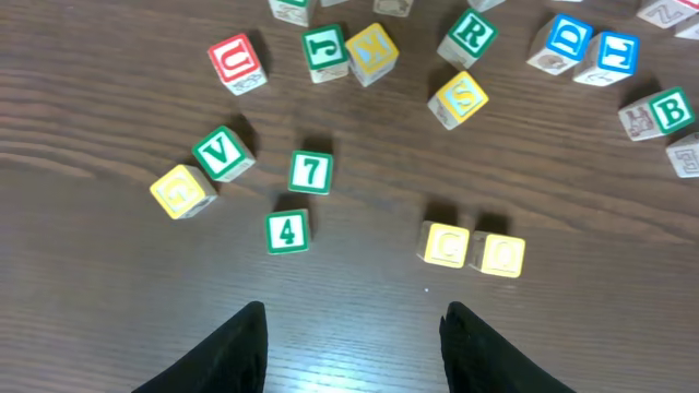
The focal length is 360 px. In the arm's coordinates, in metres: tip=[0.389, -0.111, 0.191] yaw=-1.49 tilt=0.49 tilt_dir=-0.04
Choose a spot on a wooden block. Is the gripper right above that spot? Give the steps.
Wooden block: pixel (460, 98)
Going straight down, the gripper lands at: (335, 245)
Offset right in the picture ≈ 0.092 m
Offset up in the picture ≈ 0.114 m
Picture right, in the arm's axes = (cos(yaw), sin(yaw)) = (cos(-1.49), sin(-1.49)) = (0.081, -0.997)
Picture up, in the arm's axes = (-sin(yaw), cos(yaw)) = (0.997, 0.081)
Move = offset right × picture right + offset up × picture up = 0.092 × (0.081, -0.997) + 0.114 × (0.997, 0.081) = (0.121, -0.082) m
New position = tip + move = (0.389, -0.111) + (0.121, -0.082) = (0.510, -0.193) m
Length of the move = √(0.121² + (-0.082)²) = 0.146 m
Lined up (within 0.02 m)? 0.146 ≥ 0.02, so no
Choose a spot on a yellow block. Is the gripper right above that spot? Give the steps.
Yellow block: pixel (448, 240)
Going straight down, the gripper lands at: (335, 245)
Offset right in the picture ≈ 0.085 m
Offset up in the picture ≈ 0.007 m
Picture right, in the arm's axes = (cos(yaw), sin(yaw)) = (cos(-1.49), sin(-1.49)) = (0.081, -0.997)
Picture up, in the arm's axes = (-sin(yaw), cos(yaw)) = (0.997, 0.081)
Move = offset right × picture right + offset up × picture up = 0.085 × (0.081, -0.997) + 0.007 × (0.997, 0.081) = (0.014, -0.084) m
New position = tip + move = (0.389, -0.111) + (0.014, -0.084) = (0.403, -0.195) m
Length of the move = √(0.014² + (-0.084)²) = 0.085 m
Lined up (within 0.02 m)? 0.085 ≥ 0.02, so no
